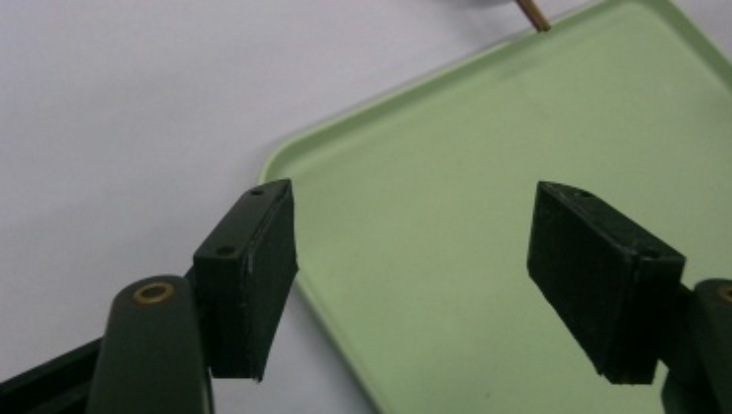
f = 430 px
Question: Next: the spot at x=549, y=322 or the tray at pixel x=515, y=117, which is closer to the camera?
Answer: the spot at x=549, y=322

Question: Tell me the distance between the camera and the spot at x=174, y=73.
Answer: 20.7 cm

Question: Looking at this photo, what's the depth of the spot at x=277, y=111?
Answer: 21.4 cm

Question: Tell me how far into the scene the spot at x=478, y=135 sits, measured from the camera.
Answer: 24.1 cm

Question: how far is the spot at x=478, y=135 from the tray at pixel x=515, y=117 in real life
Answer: 3.3 cm

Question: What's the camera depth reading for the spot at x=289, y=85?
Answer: 22.3 cm

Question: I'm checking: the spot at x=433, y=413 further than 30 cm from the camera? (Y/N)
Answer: N

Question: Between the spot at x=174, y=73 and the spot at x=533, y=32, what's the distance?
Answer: 21.9 cm

